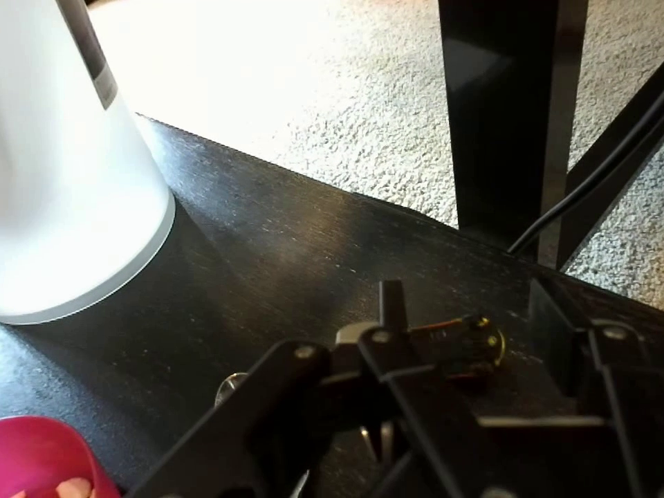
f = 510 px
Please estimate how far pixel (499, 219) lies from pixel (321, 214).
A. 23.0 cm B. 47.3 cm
A
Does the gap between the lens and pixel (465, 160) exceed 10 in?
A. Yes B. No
A
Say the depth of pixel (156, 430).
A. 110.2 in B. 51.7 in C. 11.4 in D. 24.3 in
C
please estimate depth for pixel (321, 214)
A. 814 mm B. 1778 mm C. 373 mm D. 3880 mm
C
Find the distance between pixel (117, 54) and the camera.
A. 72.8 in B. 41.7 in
A
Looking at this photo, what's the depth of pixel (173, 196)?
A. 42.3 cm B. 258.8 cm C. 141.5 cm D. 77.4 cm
A
